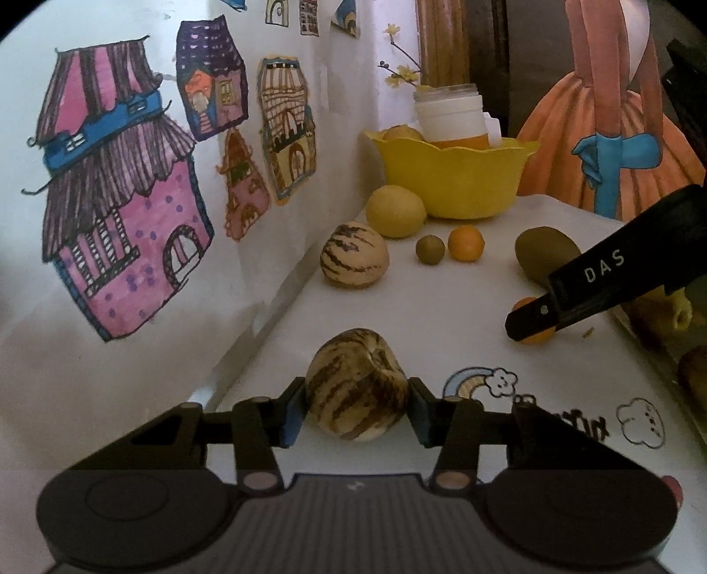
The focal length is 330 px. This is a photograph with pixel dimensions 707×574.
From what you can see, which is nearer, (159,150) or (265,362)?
(159,150)

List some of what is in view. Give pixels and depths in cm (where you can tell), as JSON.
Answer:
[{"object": "white table", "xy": [442, 309], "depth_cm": 23.5}, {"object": "orange", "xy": [541, 337]}, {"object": "small green fruit", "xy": [430, 250], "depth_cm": 27.9}, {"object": "lemon", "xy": [396, 211], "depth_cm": 31.0}, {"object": "striped cream-and-brown melon", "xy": [356, 389], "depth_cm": 12.2}, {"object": "white-and-orange jar", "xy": [451, 117], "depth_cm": 30.2}]

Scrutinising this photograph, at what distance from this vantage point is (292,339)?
0.697 ft

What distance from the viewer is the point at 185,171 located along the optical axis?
11.8 centimetres

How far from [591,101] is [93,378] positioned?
2.783 ft

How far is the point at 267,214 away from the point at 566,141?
695 millimetres

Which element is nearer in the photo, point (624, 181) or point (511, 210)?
point (511, 210)

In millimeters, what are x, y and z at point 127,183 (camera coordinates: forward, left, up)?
(92, 84, 45)

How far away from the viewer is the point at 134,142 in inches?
3.53

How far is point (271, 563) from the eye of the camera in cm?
3.7

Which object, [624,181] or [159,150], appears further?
[624,181]

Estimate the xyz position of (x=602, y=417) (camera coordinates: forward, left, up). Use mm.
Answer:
(143, -144, -65)

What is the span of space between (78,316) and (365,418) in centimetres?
11.3

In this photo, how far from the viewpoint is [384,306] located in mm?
241

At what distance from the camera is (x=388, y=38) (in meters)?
0.355

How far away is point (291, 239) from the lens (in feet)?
0.727

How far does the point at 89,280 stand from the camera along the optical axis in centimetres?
8.3

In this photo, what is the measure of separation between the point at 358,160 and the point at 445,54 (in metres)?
0.236
